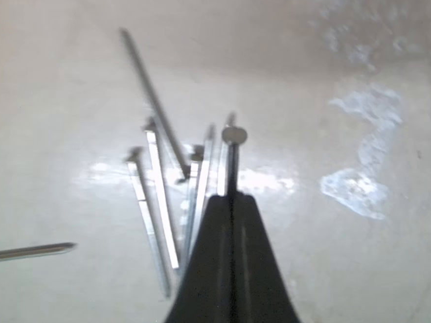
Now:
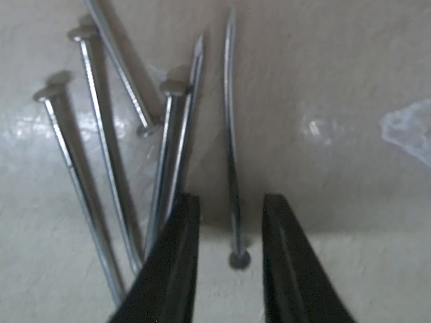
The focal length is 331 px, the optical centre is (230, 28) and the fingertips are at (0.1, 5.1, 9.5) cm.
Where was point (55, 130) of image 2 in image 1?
[133, 179]
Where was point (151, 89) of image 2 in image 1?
[184, 157]
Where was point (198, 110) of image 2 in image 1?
[209, 169]
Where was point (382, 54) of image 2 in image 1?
[315, 139]
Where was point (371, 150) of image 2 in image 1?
[316, 199]
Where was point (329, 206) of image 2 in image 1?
[293, 236]
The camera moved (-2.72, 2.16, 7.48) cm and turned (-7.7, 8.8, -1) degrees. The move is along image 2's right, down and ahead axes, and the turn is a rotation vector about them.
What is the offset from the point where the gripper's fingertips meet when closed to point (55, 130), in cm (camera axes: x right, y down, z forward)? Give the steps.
Match in image 1: (133, 179)
Lens distortion: small
Without the rotation = (133, 179) rotated by (7.7, -8.8, 1) degrees = (79, 133)
Parallax in x = 79 - 55 = 24 px
Pixels from centre = 79 - 230 = -151 px
Depth = (focal length × move right - pixels from centre × move ahead) / parallax = (331 × (-2.72) - (-151) × 7.48) / 24 = (-900.32 - (-1129.48)) / 24 = 229.16 / 24 = 9.5 cm
Right of the camera ≈ -5.1 cm
Down from the camera ≈ 2.7 cm
Offset = (right, down, depth) - fingertips = (-5.1, 2.7, 9.5) - (0.1, 5.1, 9.5) = (-5.2, -2.4, 0.0) cm
Between the fingers? no
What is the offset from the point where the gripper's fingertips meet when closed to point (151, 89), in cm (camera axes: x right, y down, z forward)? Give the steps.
Match in image 1: (184, 157)
Lens distortion: small, but non-square pixels can throw off triangulation
Depth by eye ≈ 9.1 cm
Right of the camera = (x - centre x) × depth / focal length = (151 - 230) × 9.1 / 331 = -2.2 cm
Down from the camera = (y - centre y) × depth / focal length = (89 - 28) × 9.1 / 331 = 1.7 cm
Offset = (right, down, depth) - fingertips = (-2.2, 1.7, 9.1) - (0.1, 5.1, 9.5) = (-2.3, -3.4, -0.4) cm
Between the fingers? no
